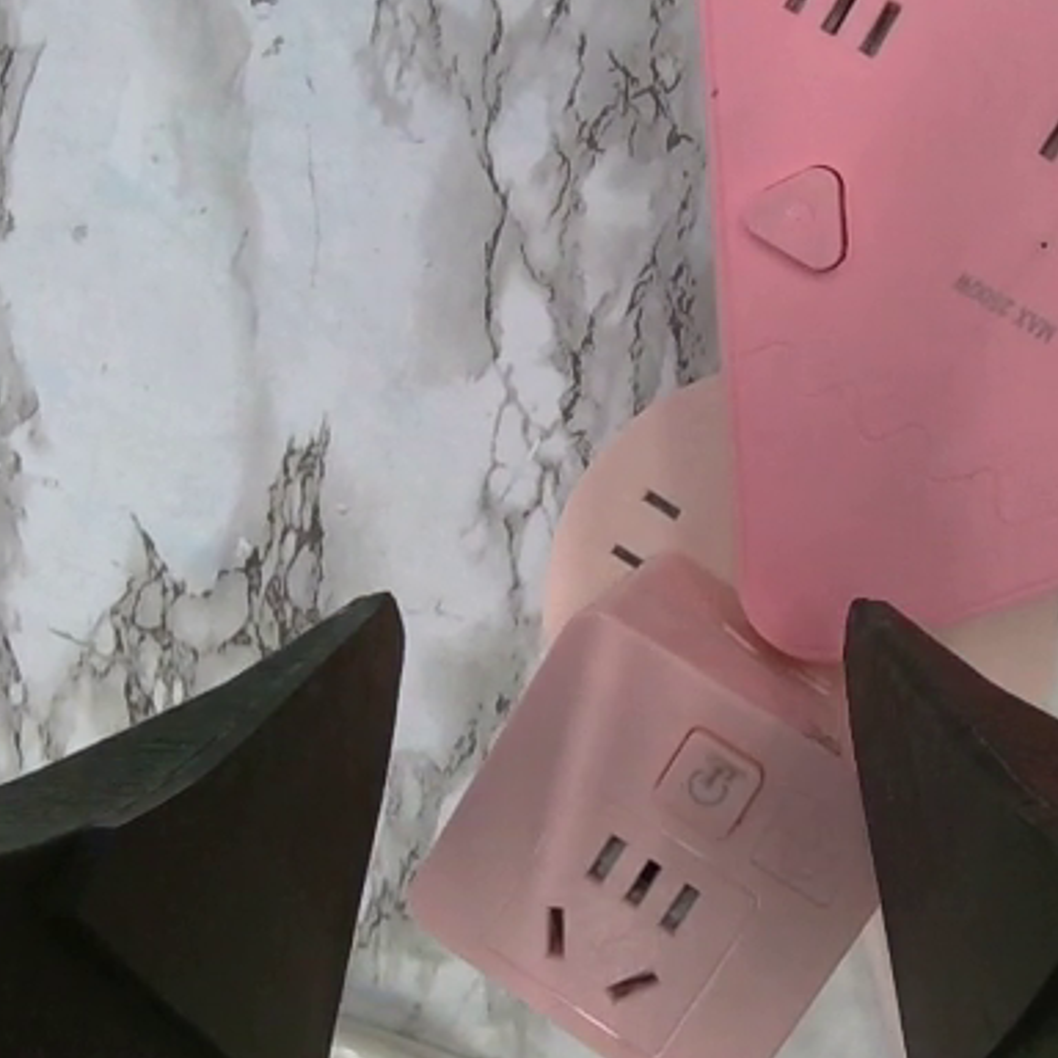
If a laser pointer held at the triangular power strip put its dot on the pink square socket cube at (651, 858), in which direction across the image was it shining, left or right? Return JSON. -> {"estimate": "left"}
Which way, right or left, is the correct direction to pan the camera to centre the triangular power strip? Return JSON. -> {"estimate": "right"}
